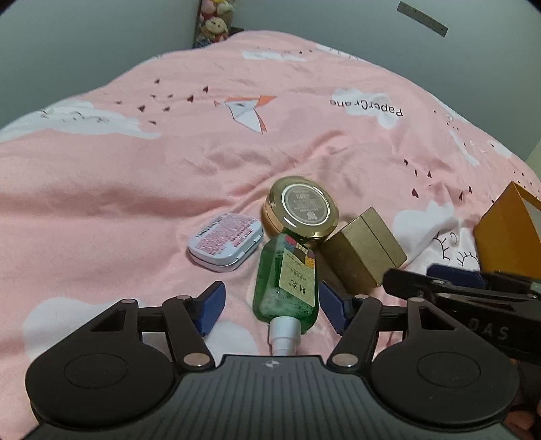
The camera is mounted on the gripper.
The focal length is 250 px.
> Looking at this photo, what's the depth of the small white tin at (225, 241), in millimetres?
196
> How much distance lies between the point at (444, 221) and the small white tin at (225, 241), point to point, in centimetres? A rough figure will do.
27
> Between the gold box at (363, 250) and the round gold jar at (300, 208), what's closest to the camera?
gold box
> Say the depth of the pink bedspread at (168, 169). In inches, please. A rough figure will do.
8
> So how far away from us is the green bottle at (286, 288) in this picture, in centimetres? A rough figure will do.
18
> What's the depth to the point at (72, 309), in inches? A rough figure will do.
4
